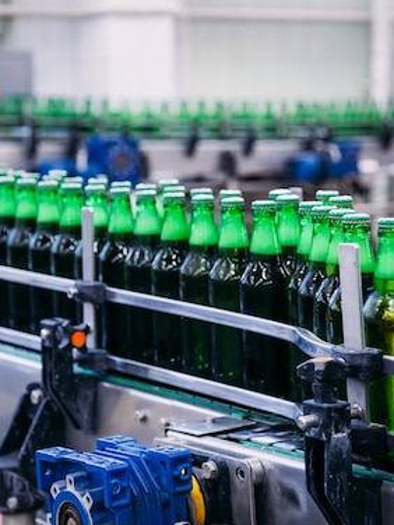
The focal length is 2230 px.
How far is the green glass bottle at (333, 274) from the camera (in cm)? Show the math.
Opposite edges: (341, 208), (319, 337)
True span ~ 13.5 cm
Span in the image = sqrt((341 - 319)**2 + (337 - 208)**2) = 131 px
Depth = focal length * true span / span in the image = 2230 * 13.5 / 131 = 229.8 cm
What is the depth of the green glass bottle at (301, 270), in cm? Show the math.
Opposite edges: (314, 200), (289, 322)
True span ~ 13.4 cm
Span in the image = sqrt((314 - 289)**2 + (322 - 200)**2) = 125 px
Depth = focal length * true span / span in the image = 2230 * 13.4 / 125 = 239.1 cm
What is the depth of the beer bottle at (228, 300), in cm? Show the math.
Opposite edges: (232, 196), (222, 382)
True span ~ 20.7 cm
Span in the image = sqrt((232 - 222)**2 + (382 - 196)**2) = 186 px
Depth = focal length * true span / span in the image = 2230 * 20.7 / 186 = 248.2 cm
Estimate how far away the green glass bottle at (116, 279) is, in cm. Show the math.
Opposite edges: (120, 185), (108, 351)
True span ~ 19.8 cm
Span in the image = sqrt((120 - 108)**2 + (351 - 185)**2) = 166 px
Depth = focal length * true span / span in the image = 2230 * 19.8 / 166 = 266.0 cm
